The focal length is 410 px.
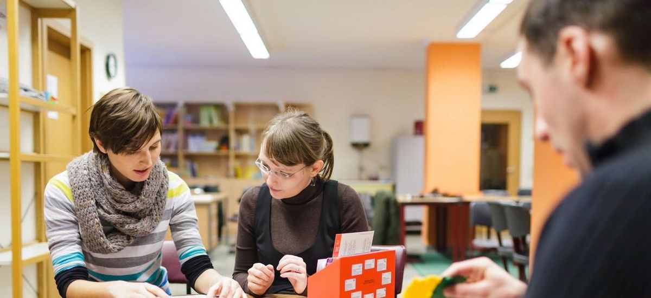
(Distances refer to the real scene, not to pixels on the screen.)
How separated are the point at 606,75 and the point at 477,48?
608 centimetres

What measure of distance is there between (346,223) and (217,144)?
6.52 m

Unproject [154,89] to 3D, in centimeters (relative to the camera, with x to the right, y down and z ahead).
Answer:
(-331, -115, 794)

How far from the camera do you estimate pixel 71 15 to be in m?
2.63

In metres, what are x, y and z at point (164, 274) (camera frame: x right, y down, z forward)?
(-0.64, 0.50, 1.62)

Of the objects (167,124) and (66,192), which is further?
(167,124)

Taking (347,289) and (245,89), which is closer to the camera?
(347,289)

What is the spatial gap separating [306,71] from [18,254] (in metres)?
6.42

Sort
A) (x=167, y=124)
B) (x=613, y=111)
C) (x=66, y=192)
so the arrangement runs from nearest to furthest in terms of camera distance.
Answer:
(x=613, y=111)
(x=66, y=192)
(x=167, y=124)

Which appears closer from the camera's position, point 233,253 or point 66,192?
point 66,192

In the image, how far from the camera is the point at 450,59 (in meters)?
6.02

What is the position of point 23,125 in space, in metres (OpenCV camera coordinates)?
(-1.88, -0.14, 2.55)

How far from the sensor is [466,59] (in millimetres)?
6043

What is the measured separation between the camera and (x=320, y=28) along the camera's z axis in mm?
5406

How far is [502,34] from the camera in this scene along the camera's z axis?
18.6 feet

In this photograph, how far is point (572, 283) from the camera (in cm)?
43

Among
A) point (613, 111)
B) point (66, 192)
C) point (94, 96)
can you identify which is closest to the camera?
point (613, 111)

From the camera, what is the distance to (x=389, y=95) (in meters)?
8.08

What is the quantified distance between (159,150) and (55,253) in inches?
17.8

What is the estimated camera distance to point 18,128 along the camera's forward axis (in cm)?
198

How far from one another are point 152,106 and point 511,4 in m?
4.13

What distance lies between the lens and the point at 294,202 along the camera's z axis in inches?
63.4

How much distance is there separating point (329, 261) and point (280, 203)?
581 mm
